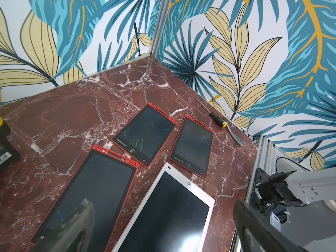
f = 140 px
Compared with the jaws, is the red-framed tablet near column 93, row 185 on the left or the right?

Left.

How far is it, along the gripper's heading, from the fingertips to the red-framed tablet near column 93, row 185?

0.190 m.

